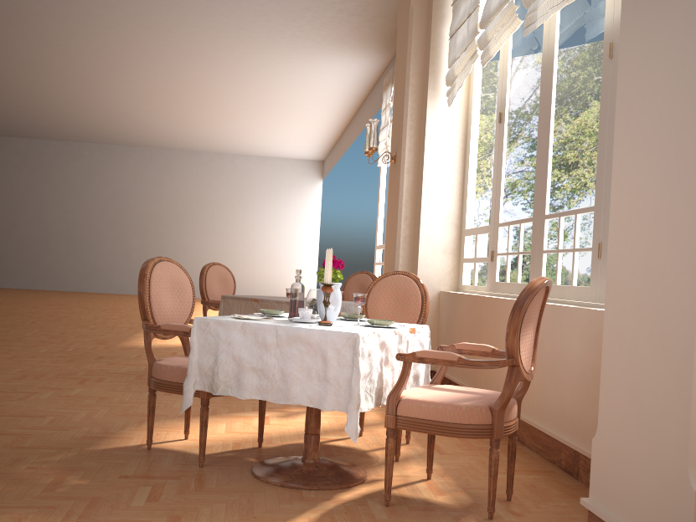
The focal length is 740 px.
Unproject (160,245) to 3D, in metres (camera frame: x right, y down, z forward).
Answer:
(-5.09, -0.42, 20.13)

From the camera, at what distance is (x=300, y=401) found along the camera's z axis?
2.87 meters

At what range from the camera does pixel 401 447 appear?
154 inches

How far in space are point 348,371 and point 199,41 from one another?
8547 mm

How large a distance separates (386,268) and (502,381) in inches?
93.5

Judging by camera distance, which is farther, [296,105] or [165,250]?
[165,250]

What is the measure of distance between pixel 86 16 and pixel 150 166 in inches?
424

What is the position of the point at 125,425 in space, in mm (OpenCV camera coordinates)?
(-1217, 899, 4042)

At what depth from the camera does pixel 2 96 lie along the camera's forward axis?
14.7 m

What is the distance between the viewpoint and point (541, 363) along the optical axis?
13.0 ft

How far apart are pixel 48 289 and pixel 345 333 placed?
18709 mm

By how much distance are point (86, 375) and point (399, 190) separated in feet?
9.65

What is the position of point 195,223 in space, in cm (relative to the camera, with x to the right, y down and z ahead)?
(-416, -101, 2026)

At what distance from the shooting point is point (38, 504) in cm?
267

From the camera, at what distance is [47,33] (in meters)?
10.4

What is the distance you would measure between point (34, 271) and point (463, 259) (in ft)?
54.1

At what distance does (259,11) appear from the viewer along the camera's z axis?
900cm

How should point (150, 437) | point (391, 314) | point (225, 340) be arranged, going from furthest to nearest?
1. point (391, 314)
2. point (150, 437)
3. point (225, 340)

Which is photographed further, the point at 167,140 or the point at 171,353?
the point at 167,140

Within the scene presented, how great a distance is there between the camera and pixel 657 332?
2.21 m

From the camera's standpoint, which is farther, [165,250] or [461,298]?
[165,250]

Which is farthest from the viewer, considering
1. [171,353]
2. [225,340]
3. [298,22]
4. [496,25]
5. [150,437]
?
[298,22]

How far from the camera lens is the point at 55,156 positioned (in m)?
19.8
